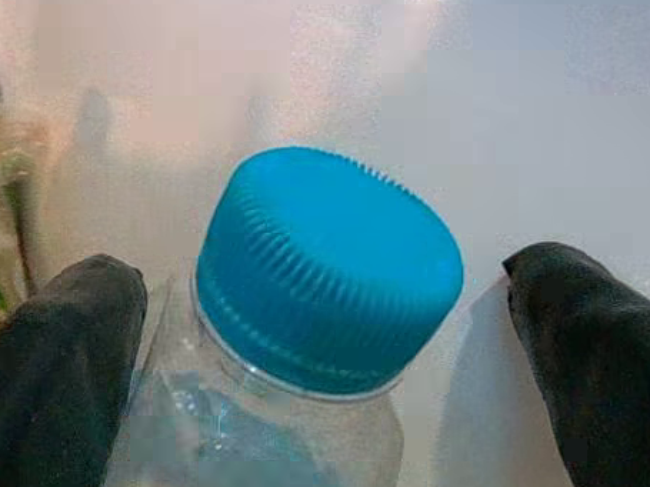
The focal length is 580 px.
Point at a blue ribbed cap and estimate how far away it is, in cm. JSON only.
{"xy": [329, 270], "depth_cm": 6.5}
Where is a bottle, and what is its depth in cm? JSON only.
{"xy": [313, 354], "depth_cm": 6.8}
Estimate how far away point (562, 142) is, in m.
0.098
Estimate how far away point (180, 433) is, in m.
0.080
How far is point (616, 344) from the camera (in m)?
0.069
